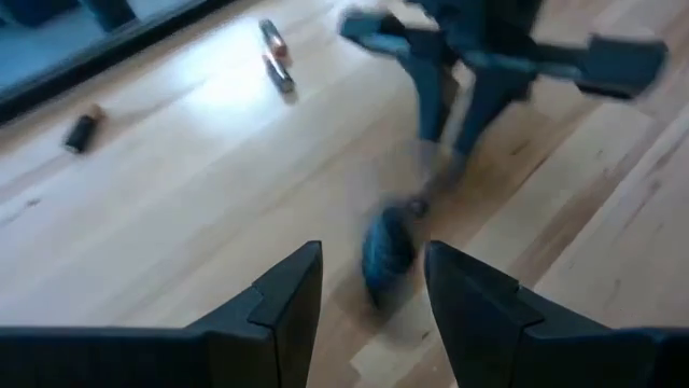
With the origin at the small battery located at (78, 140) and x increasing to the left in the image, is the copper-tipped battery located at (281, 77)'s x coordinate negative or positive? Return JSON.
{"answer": "negative"}
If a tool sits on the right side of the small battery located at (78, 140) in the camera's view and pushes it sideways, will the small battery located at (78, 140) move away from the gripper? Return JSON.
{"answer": "yes"}
